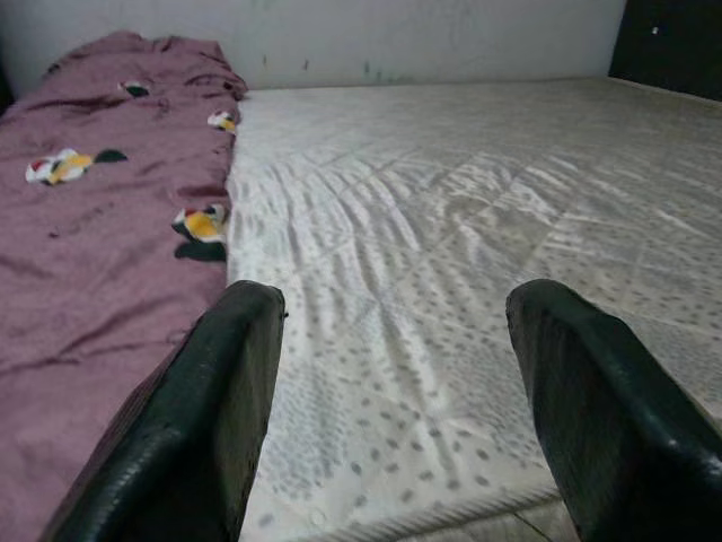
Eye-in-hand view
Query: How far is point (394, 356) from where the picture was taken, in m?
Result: I'd estimate 0.368m.
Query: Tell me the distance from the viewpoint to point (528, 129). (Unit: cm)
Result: I'd estimate 96.6cm.
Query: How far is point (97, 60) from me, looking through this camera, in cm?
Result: 109.7cm.
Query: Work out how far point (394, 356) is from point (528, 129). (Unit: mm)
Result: approx 770mm
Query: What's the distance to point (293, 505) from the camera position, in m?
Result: It's about 0.259m away.
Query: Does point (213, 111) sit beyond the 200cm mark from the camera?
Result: No.
